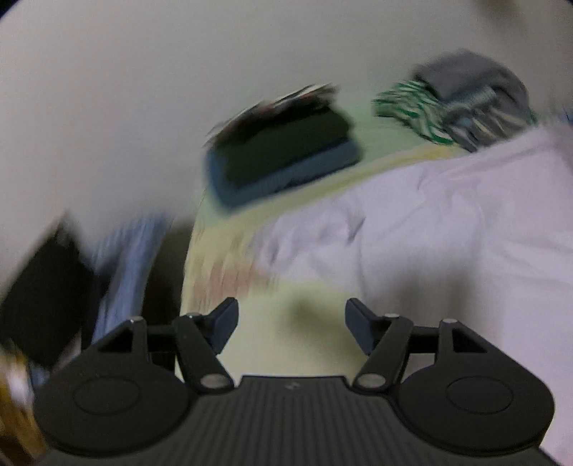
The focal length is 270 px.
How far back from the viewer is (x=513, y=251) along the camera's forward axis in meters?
0.192

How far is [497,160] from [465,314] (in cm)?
20.1

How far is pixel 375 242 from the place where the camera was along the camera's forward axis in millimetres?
258

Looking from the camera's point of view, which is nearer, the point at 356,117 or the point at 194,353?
the point at 194,353

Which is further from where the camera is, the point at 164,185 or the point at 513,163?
the point at 164,185

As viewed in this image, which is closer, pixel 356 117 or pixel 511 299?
pixel 511 299

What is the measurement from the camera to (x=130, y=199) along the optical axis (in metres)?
0.560

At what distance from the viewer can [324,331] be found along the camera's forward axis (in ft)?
0.727

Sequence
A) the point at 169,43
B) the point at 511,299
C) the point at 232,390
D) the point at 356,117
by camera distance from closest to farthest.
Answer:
the point at 232,390 → the point at 511,299 → the point at 169,43 → the point at 356,117

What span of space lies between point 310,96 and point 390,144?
17.2 centimetres

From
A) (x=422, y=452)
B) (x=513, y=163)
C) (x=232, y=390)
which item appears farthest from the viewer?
(x=513, y=163)

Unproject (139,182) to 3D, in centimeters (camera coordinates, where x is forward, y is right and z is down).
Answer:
(54.0, -36.8, -13.1)

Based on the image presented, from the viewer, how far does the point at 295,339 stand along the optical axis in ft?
0.736

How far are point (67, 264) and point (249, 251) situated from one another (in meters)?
0.321

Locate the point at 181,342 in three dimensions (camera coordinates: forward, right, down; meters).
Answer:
(0.078, -0.038, 0.034)

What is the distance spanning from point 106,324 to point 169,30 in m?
0.536

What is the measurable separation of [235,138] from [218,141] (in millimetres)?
29

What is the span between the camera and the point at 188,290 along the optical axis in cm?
31.4

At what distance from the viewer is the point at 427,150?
1.202 feet

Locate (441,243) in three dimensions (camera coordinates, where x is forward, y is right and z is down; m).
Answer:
(0.228, 0.138, 0.005)

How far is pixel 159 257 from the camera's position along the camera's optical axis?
67.4cm

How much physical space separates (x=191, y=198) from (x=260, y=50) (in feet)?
1.211

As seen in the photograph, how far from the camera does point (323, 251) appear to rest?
0.895 feet
